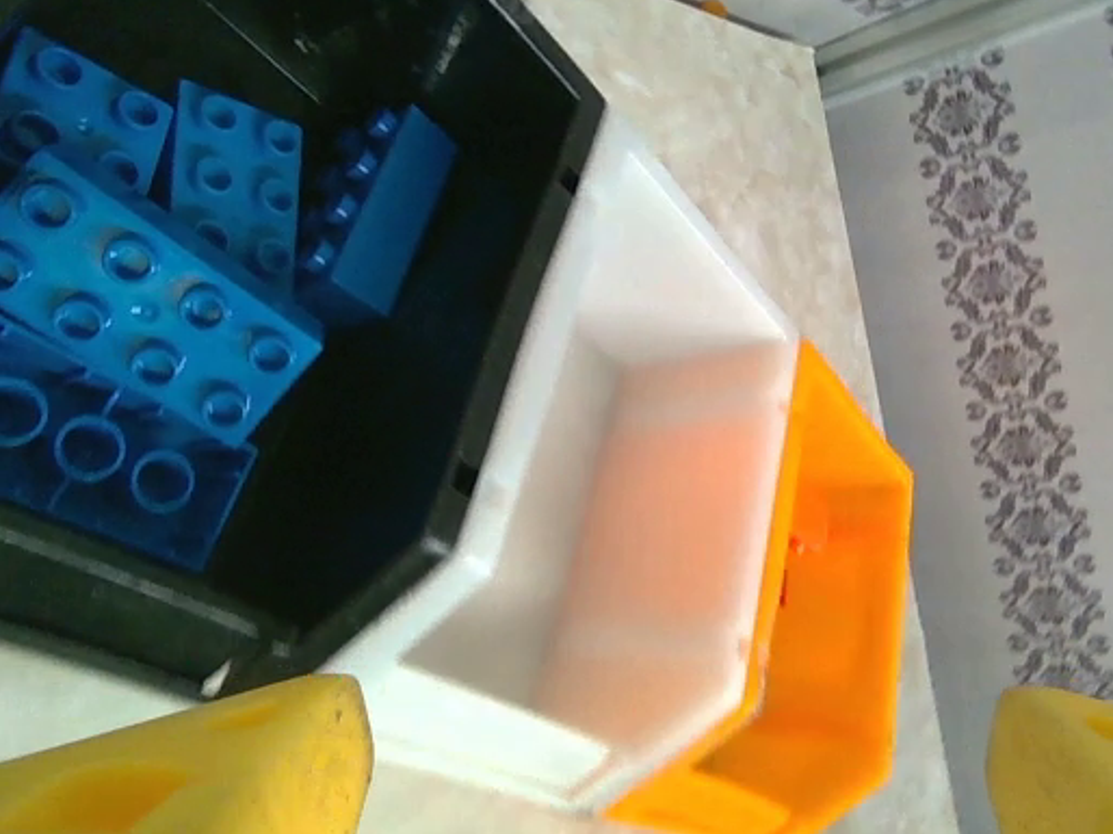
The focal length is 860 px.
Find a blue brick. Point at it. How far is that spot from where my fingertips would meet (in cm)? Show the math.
Where the fingertips would meet: pixel (681, 723), depth ≈ 9.4 cm
Blue brick: pixel (98, 269), depth ≈ 16.9 cm
Forward = object depth - fingertip depth = 16.9 - 9.4 = 7.5 cm
Right of the fingertips ≈ -11.7 cm
Down from the fingertips ≈ -6.3 cm
Straight-line distance = sqrt(forward^2 + right^2 + down^2) = sqrt(7.5^2 + (-11.7)^2 + (-6.3)^2) = 15.3 cm
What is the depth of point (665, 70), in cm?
42.2
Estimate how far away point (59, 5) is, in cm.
19.9
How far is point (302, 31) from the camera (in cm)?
23.3
